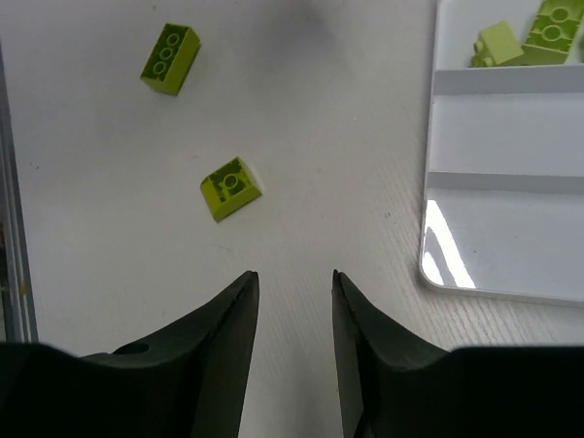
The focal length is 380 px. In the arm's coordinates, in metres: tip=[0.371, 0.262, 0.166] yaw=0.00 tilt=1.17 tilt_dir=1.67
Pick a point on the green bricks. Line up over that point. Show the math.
Green bricks: pixel (554, 24)
Going straight down, the gripper lands at: (347, 312)
Gap right in the picture ~ 0.160 m
Gap up in the picture ~ 0.199 m
Picture right, in the arm's axes = (cos(yaw), sin(yaw)) = (cos(0.00), sin(0.00)) = (1.000, 0.000)
Picture up, in the arm's axes = (-sin(yaw), cos(yaw)) = (0.000, 1.000)
Move = gap right * picture right + gap up * picture up = 0.160 * (1.000, 0.000) + 0.199 * (0.000, 1.000) = (0.160, 0.199) m
Goal = tip + move = (0.371, 0.262) + (0.160, 0.199) = (0.531, 0.461) m
Length of the move = sqrt(0.160**2 + 0.199**2) = 0.255 m
Lined up before moving (within 0.02 m)? 0.255 >= 0.02, so no
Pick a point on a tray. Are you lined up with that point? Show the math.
Tray: pixel (525, 233)
Going straight down, the gripper lands at: (347, 312)
Gap right in the picture ~ 0.128 m
Gap up in the picture ~ 0.053 m
Picture right, in the arm's axes = (cos(yaw), sin(yaw)) = (cos(0.00), sin(0.00)) = (1.000, 0.000)
Picture up, in the arm's axes = (-sin(yaw), cos(yaw)) = (0.000, 1.000)
Move = gap right * picture right + gap up * picture up = 0.128 * (1.000, 0.000) + 0.053 * (0.000, 1.000) = (0.128, 0.053) m
Goal = tip + move = (0.371, 0.262) + (0.128, 0.053) = (0.499, 0.315) m
Length of the move = sqrt(0.128**2 + 0.053**2) = 0.139 m
Lined up (within 0.02 m)? 0.139 >= 0.02, so no
